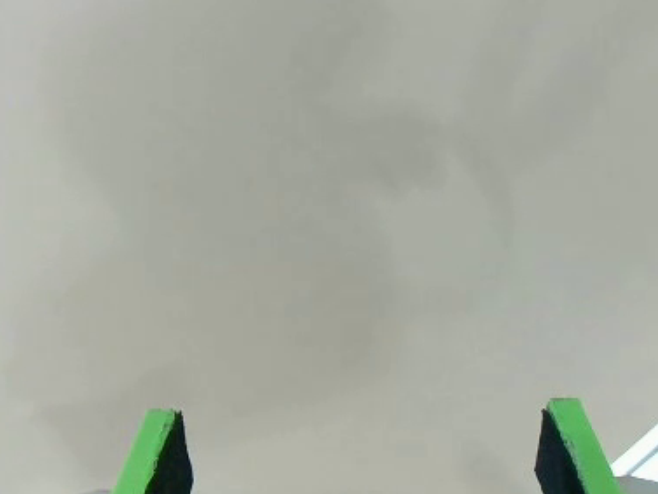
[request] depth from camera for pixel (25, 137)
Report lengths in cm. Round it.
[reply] 31 centimeters.
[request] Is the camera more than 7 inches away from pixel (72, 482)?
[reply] Yes.
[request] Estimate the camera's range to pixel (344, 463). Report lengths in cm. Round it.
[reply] 32 centimeters.
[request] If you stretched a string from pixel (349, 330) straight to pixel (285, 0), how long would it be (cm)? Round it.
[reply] 16 centimeters.
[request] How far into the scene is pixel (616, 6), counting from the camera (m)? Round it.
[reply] 0.27 meters.
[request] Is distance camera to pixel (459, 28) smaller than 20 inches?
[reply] Yes.
